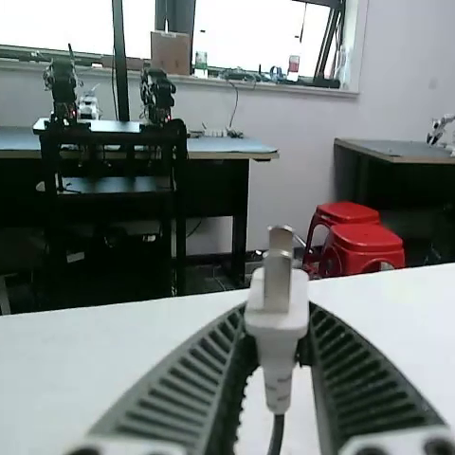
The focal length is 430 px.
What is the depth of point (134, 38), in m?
1.396
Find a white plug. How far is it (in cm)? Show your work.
Location: (278, 300)
Endpoints: (245, 320), (307, 320)
Size in pixels = 307 − 245 = 62 px
Actual size ≈ 1.6 cm
Distance = focal length × actual size / size in pixels = 430 × 1.6 / 62 = 11.1 cm
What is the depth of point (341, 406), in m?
0.089
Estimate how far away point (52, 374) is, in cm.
31.6
